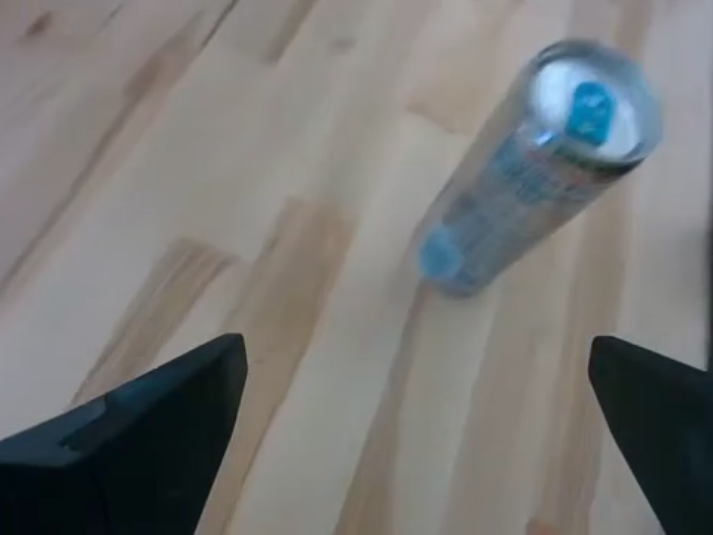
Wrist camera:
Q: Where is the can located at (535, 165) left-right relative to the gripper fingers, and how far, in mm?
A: 45 mm to the right
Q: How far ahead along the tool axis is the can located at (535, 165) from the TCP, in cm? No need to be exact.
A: 7 cm
